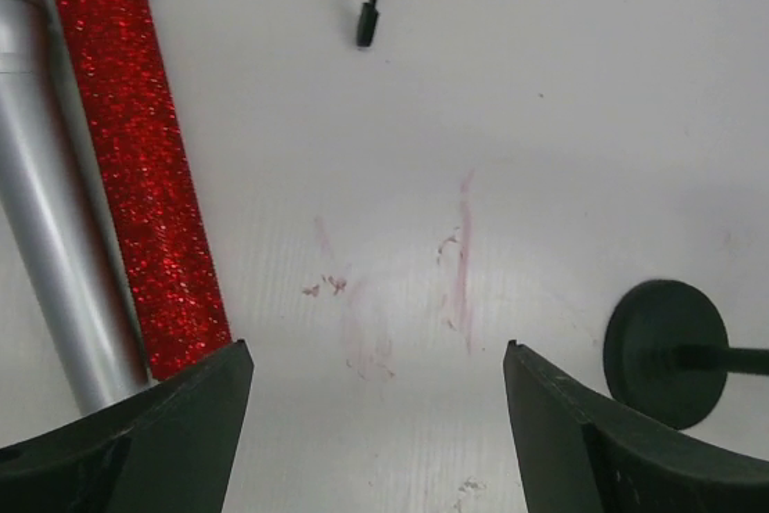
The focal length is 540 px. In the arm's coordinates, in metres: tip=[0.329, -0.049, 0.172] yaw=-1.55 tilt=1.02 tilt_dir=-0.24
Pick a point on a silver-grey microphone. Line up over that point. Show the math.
Silver-grey microphone: pixel (0, 18)
Spot straight below the gripper: (276, 348)
Gap right in the image ≈ -0.121 m
Gap up in the image ≈ 0.136 m
Image right, in the arm's axes = (cos(yaw), sin(yaw)) = (cos(-1.55), sin(-1.55)) = (0.021, -1.000)
Image up, in the arm's axes = (-sin(yaw), cos(yaw)) = (1.000, 0.021)
Move = gap right × image right + gap up × image up = -0.121 × (0.021, -1.000) + 0.136 × (1.000, 0.021) = (0.133, 0.124) m
Target = tip + move = (0.329, -0.049) + (0.133, 0.124) = (0.462, 0.075) m
Length of the move = √(0.133² + 0.124²) = 0.182 m
Lined up before the move (within 0.02 m)? 0.182 ≥ 0.02, so no
